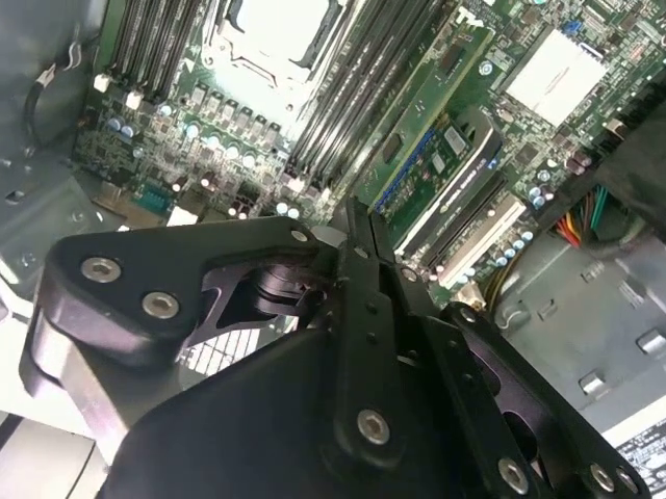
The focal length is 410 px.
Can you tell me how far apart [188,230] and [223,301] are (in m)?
0.02

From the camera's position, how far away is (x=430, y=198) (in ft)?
0.74

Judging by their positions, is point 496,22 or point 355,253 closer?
point 355,253

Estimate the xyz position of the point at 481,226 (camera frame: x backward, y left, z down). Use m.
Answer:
(-0.308, -0.112, -0.015)

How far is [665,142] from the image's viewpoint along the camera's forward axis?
0.733 feet

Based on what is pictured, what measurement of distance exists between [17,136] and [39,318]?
0.652 ft

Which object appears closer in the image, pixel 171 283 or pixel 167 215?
pixel 171 283

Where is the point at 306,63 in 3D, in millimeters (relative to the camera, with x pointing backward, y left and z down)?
(-249, 15, -111)

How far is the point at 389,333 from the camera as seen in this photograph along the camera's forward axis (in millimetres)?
91

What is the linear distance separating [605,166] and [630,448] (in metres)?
0.16

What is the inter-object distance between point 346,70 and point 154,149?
143mm

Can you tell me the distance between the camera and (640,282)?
228 millimetres

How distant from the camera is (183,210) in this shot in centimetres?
28.0

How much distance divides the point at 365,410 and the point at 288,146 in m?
0.24

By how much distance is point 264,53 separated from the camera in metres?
0.24

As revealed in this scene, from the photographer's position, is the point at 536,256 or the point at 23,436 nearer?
the point at 536,256

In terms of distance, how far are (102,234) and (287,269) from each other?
0.05 metres

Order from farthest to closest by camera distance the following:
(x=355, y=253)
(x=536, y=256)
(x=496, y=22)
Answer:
(x=536, y=256), (x=496, y=22), (x=355, y=253)

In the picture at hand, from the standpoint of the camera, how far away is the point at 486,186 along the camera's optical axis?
0.952 ft

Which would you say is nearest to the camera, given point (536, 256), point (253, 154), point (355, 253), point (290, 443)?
point (290, 443)

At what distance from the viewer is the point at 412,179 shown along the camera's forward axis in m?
0.26

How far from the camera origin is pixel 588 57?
0.776 feet

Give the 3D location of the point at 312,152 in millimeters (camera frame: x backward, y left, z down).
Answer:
(-283, 13, -64)
